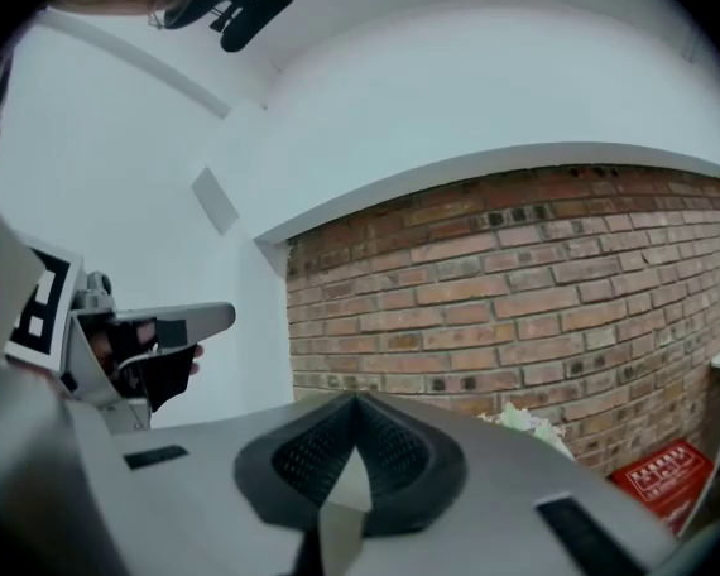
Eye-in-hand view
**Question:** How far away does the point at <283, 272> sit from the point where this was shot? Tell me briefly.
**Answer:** About 733 mm.

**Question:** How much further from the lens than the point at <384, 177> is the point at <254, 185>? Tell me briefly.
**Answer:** by 173 mm

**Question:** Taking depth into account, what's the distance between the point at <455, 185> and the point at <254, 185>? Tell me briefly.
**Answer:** Straight line: 681 mm.

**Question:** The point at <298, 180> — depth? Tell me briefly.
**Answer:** The depth is 560 mm.

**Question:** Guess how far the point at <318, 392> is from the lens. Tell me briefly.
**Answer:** Around 586 mm.

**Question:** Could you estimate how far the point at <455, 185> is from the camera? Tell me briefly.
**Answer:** Approximately 502 mm.

